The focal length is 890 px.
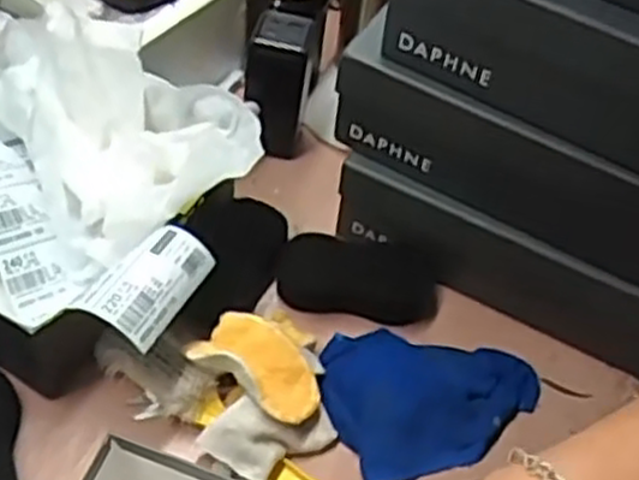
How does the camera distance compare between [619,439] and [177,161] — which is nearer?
[619,439]

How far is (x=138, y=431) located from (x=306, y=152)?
328mm

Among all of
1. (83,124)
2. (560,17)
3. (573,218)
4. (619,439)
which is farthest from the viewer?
(83,124)

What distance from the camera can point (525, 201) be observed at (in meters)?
0.679

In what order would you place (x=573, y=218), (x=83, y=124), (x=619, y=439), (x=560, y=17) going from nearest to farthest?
(x=619, y=439) < (x=560, y=17) < (x=573, y=218) < (x=83, y=124)

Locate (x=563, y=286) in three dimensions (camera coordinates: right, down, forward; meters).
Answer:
(0.190, 0.038, 0.709)

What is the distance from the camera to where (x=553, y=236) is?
68.4 cm

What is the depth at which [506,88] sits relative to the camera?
623 millimetres

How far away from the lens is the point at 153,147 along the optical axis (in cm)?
69.3

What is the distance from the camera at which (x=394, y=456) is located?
26.31 inches

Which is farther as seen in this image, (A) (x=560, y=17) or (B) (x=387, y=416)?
(B) (x=387, y=416)

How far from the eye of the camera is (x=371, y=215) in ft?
2.489

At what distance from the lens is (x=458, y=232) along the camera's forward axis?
2.396ft

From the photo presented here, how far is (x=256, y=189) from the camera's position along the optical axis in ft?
2.764

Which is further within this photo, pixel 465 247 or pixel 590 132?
pixel 465 247

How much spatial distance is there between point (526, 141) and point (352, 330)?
220 millimetres

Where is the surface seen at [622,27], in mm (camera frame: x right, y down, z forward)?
(184, -129, 567)

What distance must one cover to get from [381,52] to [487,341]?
0.252 meters

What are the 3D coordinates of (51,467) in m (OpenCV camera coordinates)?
(-0.202, 0.171, 0.643)

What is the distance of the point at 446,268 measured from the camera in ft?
2.501

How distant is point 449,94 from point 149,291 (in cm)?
25.8

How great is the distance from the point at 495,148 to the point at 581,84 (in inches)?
3.78

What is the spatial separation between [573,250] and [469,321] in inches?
4.43
